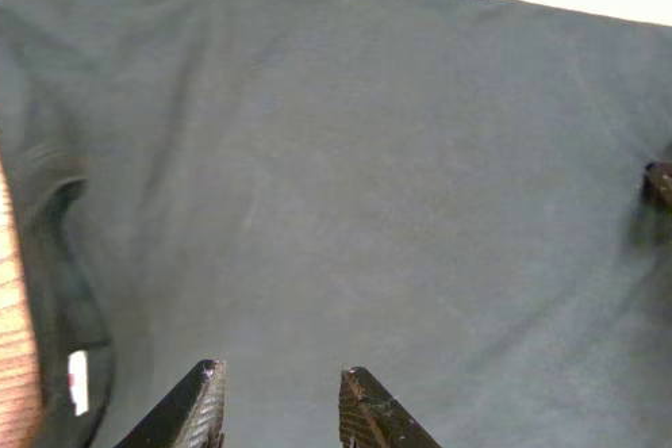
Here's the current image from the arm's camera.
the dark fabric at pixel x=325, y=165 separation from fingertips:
20.6 cm
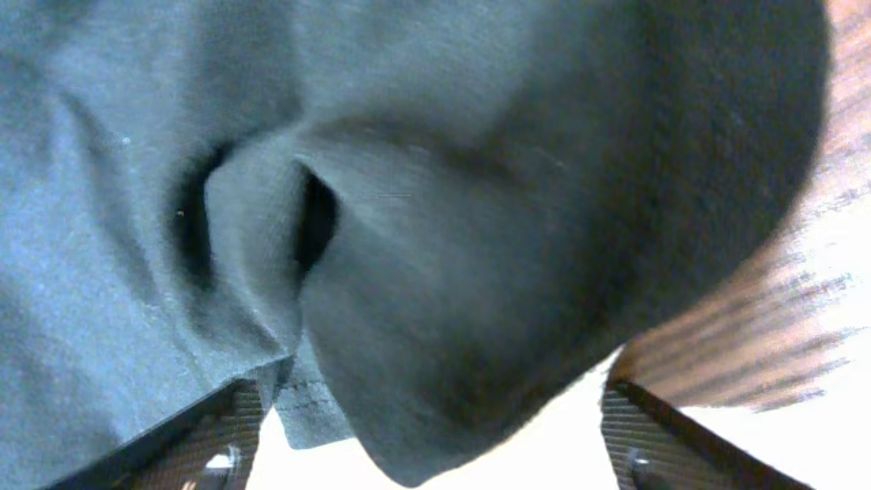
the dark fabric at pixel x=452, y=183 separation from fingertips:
4.8 cm
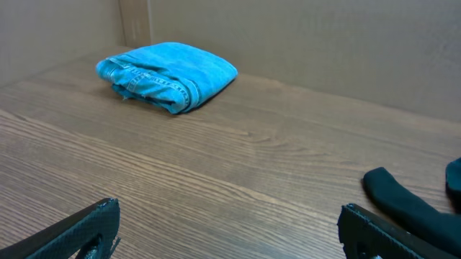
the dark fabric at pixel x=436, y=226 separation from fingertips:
30.7 cm
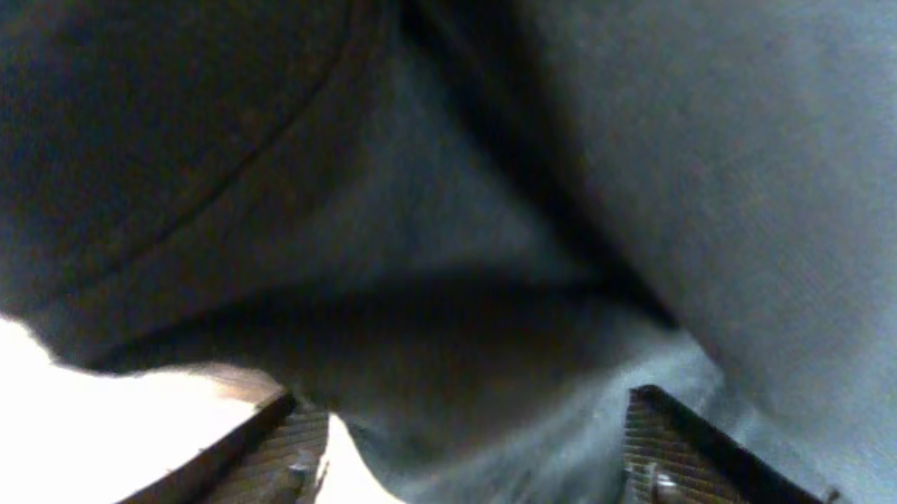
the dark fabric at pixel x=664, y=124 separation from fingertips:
6.0 cm
